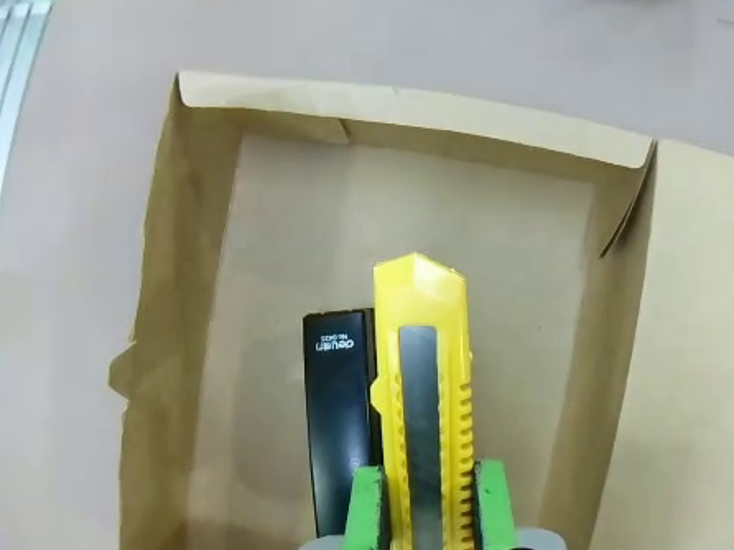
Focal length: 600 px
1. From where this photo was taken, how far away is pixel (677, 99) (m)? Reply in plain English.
It's 0.275 meters away.
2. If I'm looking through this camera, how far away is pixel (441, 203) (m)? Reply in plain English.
Roughly 0.284 meters.
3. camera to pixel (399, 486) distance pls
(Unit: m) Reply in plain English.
Depth: 0.135 meters.
